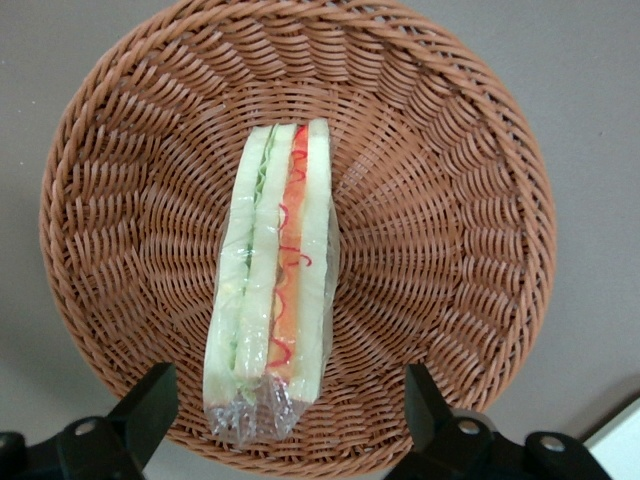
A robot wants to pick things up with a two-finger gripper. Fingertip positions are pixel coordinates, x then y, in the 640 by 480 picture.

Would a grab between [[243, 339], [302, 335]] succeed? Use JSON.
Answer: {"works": false, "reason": "too_narrow"}

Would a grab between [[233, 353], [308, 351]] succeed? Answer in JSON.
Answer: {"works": false, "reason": "too_narrow"}

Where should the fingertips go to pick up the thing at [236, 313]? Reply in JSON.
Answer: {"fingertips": [[184, 315], [358, 302]]}

